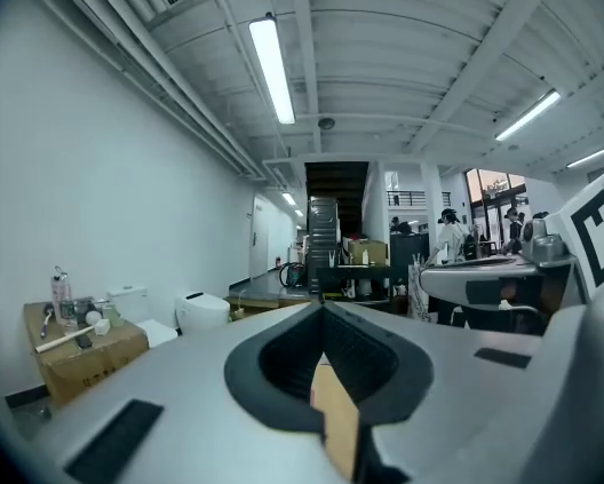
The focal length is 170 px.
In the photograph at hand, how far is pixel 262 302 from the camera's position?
8.824 feet

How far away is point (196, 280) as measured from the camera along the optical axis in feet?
6.992

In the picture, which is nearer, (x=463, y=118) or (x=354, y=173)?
(x=463, y=118)

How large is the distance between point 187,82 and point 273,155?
6.912ft

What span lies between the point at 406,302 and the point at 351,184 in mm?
2504

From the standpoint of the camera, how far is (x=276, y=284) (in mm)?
3656

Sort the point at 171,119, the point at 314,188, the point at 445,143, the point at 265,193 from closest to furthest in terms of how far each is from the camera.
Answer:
the point at 171,119 < the point at 445,143 < the point at 314,188 < the point at 265,193

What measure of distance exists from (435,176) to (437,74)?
5.781 feet

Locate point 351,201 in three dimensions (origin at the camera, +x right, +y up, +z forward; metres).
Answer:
(1.173, 0.939, 3.889)

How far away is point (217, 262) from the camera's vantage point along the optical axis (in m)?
2.647

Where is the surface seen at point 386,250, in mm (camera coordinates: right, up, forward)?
(1292, -146, 2496)

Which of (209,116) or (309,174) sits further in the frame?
(309,174)

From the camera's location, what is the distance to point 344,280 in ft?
9.152

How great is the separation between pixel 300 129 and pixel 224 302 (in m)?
2.570

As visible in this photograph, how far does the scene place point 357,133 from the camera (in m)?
2.267

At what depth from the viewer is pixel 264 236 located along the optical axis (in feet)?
15.467

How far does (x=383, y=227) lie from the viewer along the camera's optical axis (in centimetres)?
269.8

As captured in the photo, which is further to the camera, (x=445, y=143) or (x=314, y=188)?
(x=314, y=188)

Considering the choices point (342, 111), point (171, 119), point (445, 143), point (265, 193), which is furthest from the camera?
point (265, 193)

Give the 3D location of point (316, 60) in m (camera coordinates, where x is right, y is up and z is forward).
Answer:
(0.090, 1.714, 1.115)

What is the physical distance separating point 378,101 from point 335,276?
225.2cm

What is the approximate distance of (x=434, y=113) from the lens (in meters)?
1.521

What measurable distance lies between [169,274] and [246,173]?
2.343m
